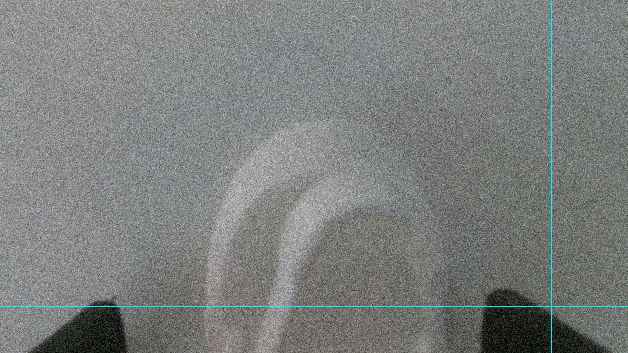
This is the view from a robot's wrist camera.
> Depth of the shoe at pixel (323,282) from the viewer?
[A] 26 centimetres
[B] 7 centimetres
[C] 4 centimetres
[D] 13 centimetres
[D]
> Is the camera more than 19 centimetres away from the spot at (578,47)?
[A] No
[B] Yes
[A]
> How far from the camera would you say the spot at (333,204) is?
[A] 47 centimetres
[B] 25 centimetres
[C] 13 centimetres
[C]
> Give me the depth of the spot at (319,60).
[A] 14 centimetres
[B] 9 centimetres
[A]
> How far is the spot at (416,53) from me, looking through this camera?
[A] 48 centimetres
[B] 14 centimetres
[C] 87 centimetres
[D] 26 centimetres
[B]
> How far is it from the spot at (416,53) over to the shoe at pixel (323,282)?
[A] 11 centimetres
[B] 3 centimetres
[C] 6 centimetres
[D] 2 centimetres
[C]
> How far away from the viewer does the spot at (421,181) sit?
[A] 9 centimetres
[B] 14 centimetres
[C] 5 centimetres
[B]
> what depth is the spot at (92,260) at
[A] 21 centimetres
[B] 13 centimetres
[B]
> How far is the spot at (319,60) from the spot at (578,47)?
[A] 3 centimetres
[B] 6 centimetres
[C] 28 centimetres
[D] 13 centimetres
[B]
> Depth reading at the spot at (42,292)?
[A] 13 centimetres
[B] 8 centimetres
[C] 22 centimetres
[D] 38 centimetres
[A]
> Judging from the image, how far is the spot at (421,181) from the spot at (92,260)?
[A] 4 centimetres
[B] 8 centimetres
[B]
